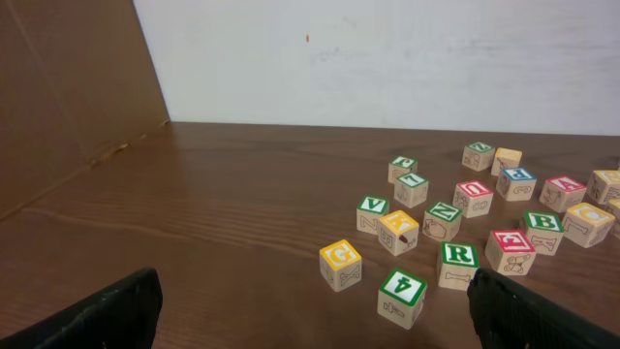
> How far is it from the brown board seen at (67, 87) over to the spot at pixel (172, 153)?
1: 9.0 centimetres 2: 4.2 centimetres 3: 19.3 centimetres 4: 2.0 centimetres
3
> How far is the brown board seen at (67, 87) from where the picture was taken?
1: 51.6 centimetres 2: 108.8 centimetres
1
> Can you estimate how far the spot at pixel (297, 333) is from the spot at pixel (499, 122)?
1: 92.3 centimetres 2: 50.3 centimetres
2
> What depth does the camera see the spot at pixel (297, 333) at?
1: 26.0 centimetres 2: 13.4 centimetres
1
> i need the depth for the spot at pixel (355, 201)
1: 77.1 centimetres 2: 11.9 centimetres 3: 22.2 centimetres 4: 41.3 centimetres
4
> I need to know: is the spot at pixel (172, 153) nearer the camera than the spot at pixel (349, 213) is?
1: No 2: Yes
1
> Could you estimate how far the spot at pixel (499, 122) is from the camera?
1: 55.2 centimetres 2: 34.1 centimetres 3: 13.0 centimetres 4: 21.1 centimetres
1
